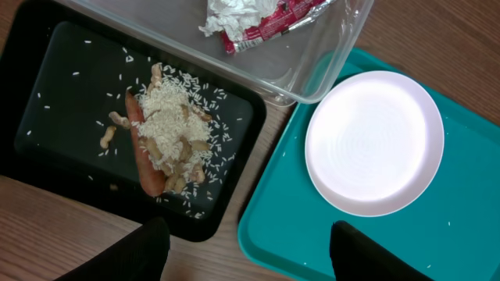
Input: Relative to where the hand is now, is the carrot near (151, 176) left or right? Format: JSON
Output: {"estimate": "left"}
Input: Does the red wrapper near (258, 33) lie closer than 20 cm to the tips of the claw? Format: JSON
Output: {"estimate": false}
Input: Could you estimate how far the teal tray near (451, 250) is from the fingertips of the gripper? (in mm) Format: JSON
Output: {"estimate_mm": 431}
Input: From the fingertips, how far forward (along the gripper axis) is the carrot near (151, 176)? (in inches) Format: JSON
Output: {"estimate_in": 6.8}
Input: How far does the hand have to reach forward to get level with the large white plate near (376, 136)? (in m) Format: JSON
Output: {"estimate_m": 0.235}
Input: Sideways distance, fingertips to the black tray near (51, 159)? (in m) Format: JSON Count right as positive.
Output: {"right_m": -0.240}
